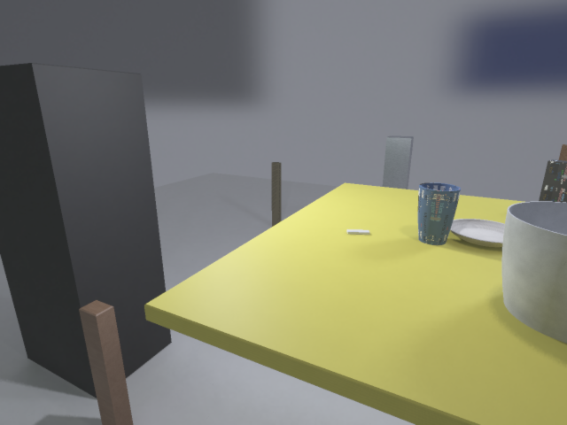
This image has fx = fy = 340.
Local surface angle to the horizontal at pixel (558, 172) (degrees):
90
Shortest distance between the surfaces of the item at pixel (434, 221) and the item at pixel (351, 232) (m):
0.108
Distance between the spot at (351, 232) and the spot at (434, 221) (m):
0.185
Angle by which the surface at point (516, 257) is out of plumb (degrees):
6
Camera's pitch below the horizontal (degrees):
17
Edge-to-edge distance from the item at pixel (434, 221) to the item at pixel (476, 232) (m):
0.014
